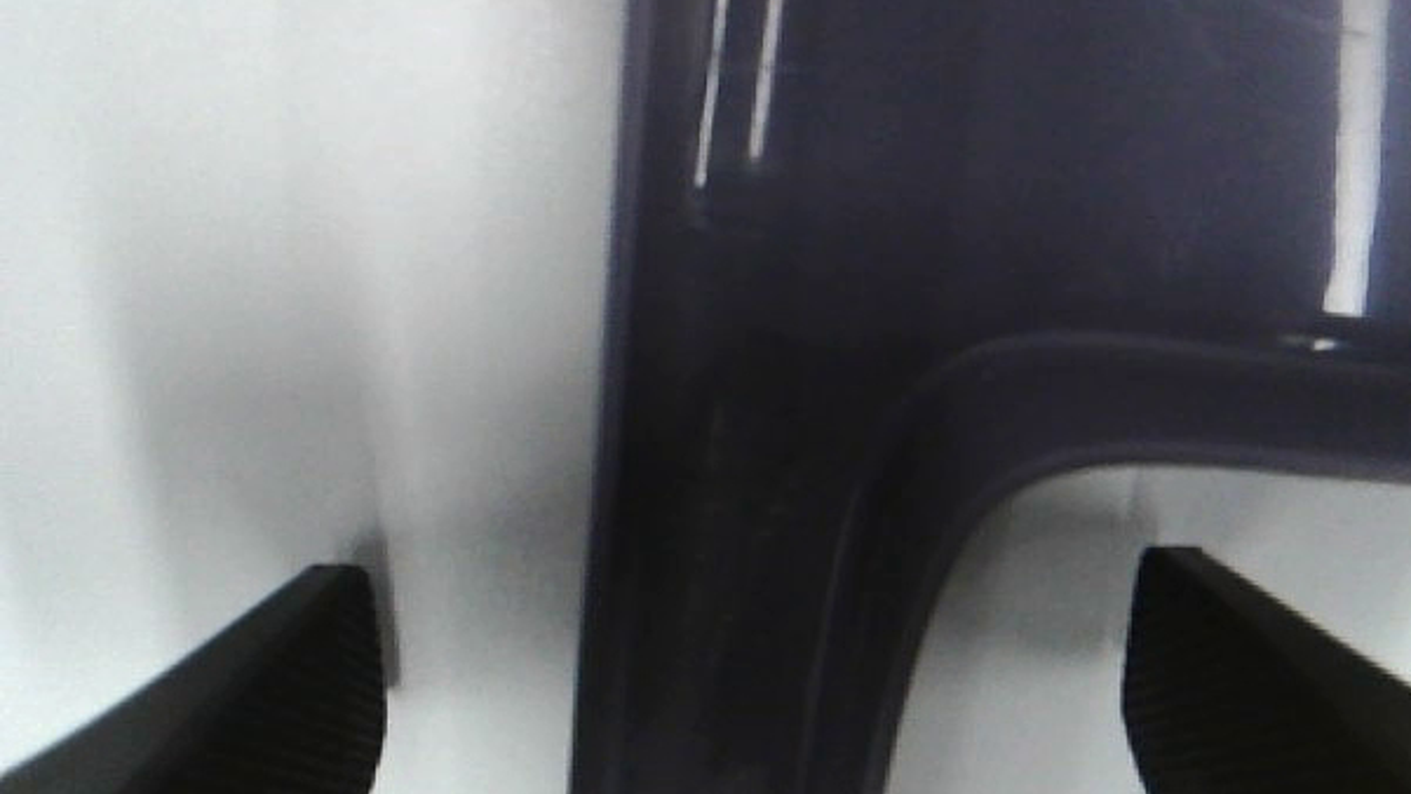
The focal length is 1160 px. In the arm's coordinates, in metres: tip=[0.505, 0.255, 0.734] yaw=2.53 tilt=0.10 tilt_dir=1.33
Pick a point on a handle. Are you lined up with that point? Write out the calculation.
Handle: pixel (731, 644)
Going straight down, the gripper lands at: (745, 631)
Error right in the image ~ -0.002 m
Error up in the image ~ -0.002 m
Image right, in the arm's axes = (cos(yaw), sin(yaw)) = (cos(2.53), sin(2.53)) = (-0.819, 0.574)
Image up, in the arm's axes = (-sin(yaw), cos(yaw)) = (-0.574, -0.819)
Move = error right * image right + error up * image up = -0.002 * (-0.819, 0.574) + (-0.002) * (-0.574, -0.819) = (0.003, 0.000) m
New position = tip + move = (0.505, 0.255) + (0.003, 0.000) = (0.508, 0.255) m
Distance to move = sqrt(0.003**2 + 0.000**2) = 0.003 m
Lined up (within 0.02 m)? 0.003 < 0.02, so yes
